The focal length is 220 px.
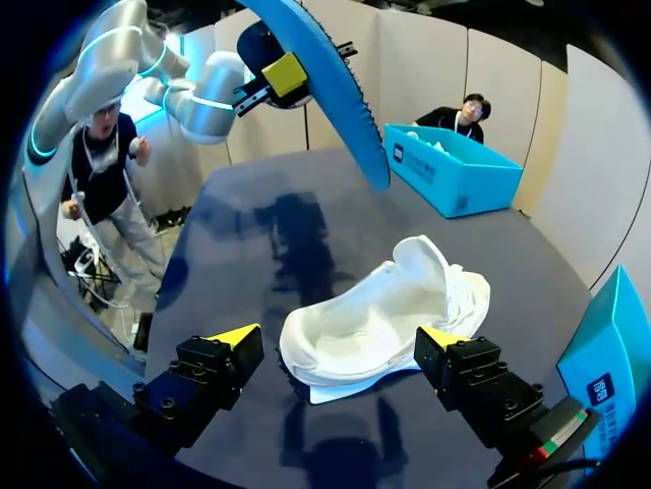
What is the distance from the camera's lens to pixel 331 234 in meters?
0.42

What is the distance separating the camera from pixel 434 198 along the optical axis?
0.48 m

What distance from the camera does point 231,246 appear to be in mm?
399

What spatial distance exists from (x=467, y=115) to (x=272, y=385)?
175.8cm

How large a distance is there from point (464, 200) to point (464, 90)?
5.848ft

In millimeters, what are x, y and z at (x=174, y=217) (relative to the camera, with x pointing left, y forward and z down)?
(1799, 1812, -360)

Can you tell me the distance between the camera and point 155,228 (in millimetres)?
1727

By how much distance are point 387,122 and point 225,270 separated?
6.121 feet

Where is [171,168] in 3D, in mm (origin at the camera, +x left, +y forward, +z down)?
(1619, 1482, -789)

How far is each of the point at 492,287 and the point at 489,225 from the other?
0.21 metres

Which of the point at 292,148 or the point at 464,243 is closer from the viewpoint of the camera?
the point at 464,243

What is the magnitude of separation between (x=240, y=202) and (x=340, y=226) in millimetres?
295

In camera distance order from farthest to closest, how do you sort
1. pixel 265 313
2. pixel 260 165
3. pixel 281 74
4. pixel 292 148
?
pixel 292 148, pixel 260 165, pixel 265 313, pixel 281 74

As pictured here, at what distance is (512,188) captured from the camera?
0.46 meters

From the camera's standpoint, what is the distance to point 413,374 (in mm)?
224

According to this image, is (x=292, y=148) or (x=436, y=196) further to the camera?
(x=292, y=148)

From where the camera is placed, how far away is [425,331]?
102mm

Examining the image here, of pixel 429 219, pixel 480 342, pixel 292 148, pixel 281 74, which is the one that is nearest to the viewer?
pixel 480 342

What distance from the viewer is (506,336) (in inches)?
9.48

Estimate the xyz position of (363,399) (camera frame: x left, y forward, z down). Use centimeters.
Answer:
(-2.8, 20.5, 17.3)

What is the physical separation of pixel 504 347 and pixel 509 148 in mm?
2229

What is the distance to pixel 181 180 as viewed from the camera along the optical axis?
161.9 cm

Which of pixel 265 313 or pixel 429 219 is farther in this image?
pixel 429 219
